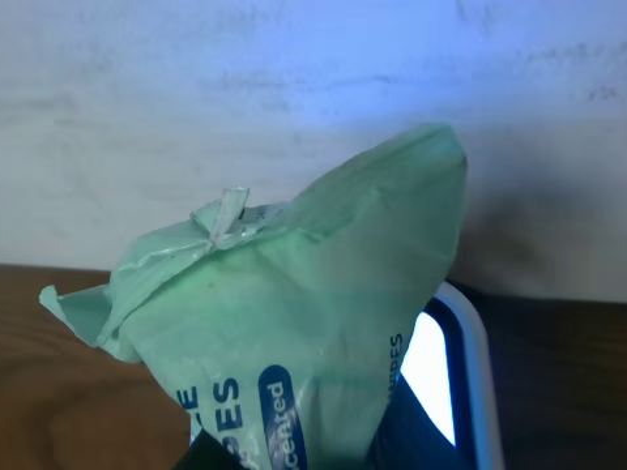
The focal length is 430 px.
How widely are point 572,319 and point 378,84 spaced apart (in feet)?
0.55

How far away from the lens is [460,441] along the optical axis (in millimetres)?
128

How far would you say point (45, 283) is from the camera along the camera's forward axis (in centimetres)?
32.1

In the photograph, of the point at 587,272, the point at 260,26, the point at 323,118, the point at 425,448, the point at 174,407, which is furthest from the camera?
the point at 174,407

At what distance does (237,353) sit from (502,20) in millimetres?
116

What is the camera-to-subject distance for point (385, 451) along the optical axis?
6.7cm

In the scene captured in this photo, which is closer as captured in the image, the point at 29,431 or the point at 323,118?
the point at 323,118

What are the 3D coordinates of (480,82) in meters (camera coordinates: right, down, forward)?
(0.053, -0.049, 0.137)

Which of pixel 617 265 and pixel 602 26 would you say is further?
pixel 617 265

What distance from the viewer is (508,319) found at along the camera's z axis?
23.0 cm

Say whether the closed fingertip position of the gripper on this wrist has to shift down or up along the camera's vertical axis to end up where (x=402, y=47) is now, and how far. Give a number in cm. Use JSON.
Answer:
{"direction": "up", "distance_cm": 9.3}

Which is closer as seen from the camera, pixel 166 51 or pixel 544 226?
pixel 166 51

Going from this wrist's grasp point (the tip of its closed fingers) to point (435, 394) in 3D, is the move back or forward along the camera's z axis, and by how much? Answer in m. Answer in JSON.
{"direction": "forward", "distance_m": 0.040}

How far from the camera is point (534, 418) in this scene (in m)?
0.20

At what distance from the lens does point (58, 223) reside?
0.27m

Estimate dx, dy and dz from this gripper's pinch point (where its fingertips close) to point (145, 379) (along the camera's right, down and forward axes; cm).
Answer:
(-9.8, 5.3, 15.7)

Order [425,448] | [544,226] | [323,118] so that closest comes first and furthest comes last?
[425,448]
[323,118]
[544,226]

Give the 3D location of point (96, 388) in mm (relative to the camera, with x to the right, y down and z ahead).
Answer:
(-133, 94, 255)

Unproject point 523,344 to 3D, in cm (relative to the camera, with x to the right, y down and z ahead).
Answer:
(10.8, 5.6, 22.1)

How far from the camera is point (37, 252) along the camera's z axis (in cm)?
31.4

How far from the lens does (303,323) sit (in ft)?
0.21

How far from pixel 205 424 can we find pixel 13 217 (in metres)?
0.29

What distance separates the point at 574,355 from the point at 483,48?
163 mm

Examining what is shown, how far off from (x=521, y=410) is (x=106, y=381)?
232mm

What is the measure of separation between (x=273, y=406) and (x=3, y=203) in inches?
11.36

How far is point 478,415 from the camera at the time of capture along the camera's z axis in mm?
130

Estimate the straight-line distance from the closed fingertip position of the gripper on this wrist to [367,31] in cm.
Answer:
10.5
